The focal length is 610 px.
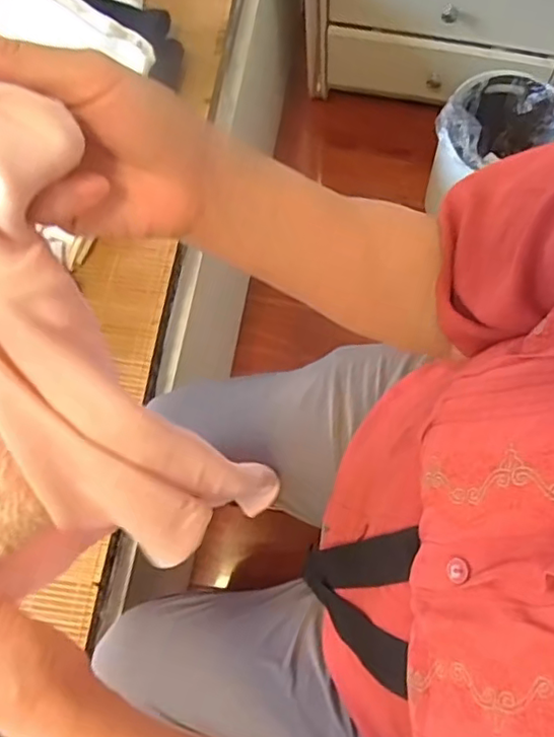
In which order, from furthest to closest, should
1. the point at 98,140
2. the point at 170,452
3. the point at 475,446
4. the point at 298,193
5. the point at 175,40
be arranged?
the point at 175,40, the point at 170,452, the point at 298,193, the point at 475,446, the point at 98,140

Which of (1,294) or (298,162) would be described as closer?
(1,294)

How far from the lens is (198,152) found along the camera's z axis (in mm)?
286

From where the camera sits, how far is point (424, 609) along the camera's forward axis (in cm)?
31.2

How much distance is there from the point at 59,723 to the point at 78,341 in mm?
199

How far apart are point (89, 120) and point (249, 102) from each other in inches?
42.90

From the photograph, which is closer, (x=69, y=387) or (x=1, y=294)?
(x=1, y=294)

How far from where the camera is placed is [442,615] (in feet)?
0.98

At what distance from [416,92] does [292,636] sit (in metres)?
1.03

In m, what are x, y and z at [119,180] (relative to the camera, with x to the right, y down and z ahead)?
(-0.068, -0.083, 0.281)

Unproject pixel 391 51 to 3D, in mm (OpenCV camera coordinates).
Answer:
(215, -580, 1105)

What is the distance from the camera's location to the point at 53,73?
0.25 m

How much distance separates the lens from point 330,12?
3.510 feet

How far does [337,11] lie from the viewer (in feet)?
3.49

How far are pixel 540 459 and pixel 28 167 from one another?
241mm

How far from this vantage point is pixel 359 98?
4.133ft

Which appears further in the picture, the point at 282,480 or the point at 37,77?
the point at 282,480

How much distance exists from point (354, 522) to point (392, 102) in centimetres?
105.5

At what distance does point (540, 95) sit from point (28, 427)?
986 millimetres

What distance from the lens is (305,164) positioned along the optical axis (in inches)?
53.98

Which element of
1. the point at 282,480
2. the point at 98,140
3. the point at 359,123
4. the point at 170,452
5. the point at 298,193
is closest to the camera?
the point at 98,140

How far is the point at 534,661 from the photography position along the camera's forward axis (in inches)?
9.70

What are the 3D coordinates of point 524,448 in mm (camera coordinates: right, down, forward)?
(115, 37, 271)
